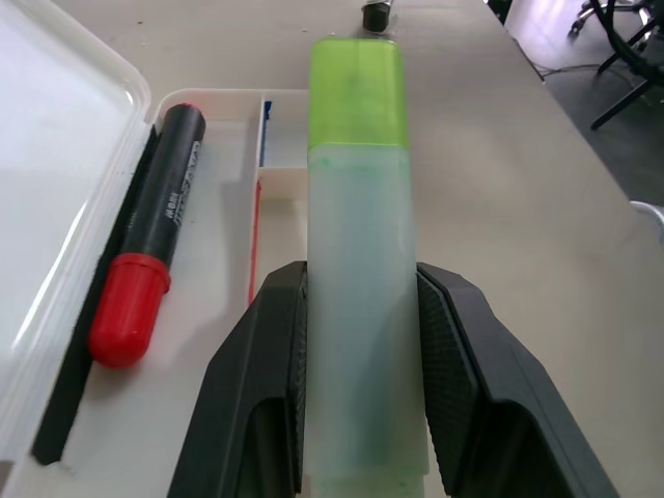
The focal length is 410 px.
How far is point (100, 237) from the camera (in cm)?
14.2
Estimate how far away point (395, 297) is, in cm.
8.5
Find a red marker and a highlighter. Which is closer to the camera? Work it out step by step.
Red marker: at (150, 244), depth ≈ 14.0 cm
Highlighter: at (358, 259), depth ≈ 8.7 cm
Comparison: 8.7 < 14.0
Answer: highlighter
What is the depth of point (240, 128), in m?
0.204
